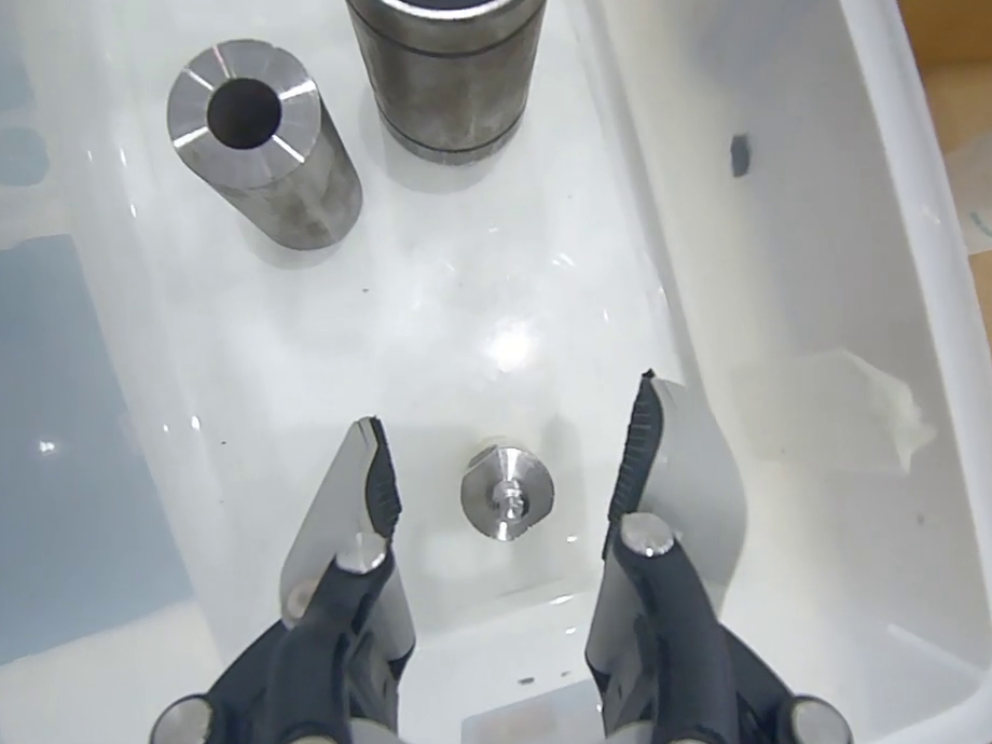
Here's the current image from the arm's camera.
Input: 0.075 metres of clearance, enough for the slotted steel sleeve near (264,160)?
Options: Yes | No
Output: Yes
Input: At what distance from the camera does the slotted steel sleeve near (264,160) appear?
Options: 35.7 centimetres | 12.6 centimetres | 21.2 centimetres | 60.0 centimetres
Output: 12.6 centimetres
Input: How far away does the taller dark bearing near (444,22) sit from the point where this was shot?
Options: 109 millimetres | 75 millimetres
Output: 109 millimetres
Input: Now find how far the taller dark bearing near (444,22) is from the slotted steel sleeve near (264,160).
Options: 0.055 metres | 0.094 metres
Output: 0.055 metres
